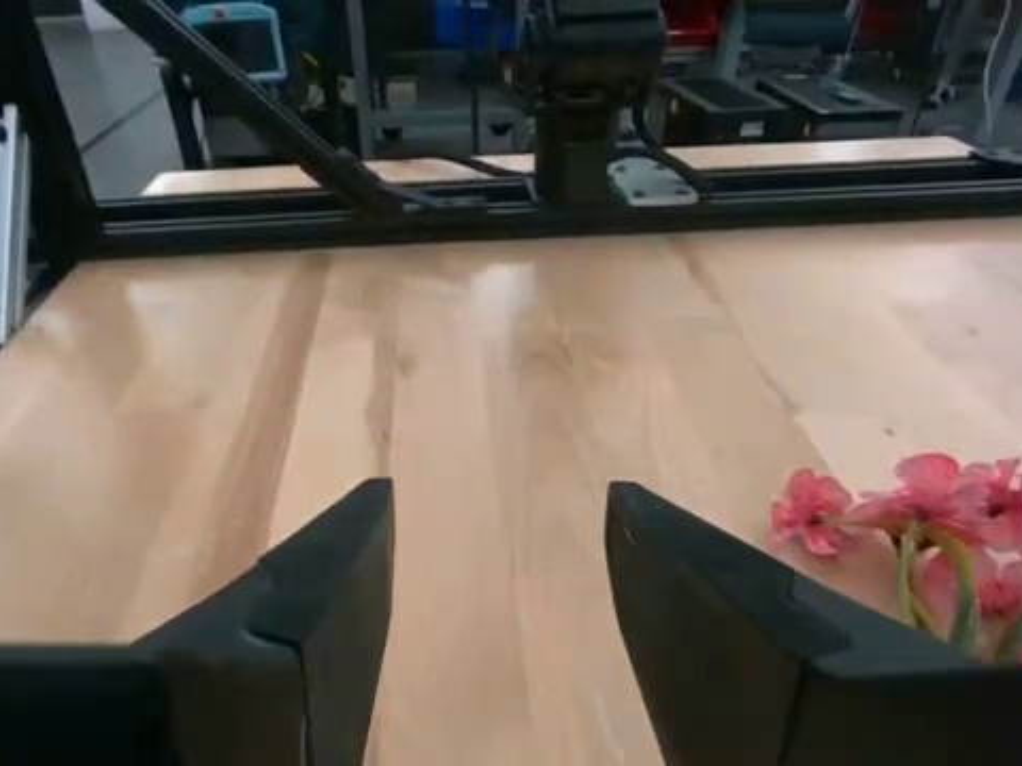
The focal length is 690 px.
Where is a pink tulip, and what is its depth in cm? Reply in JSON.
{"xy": [812, 503], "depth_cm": 25.5}
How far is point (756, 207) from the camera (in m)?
0.479
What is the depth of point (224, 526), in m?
0.275
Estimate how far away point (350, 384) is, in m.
0.352
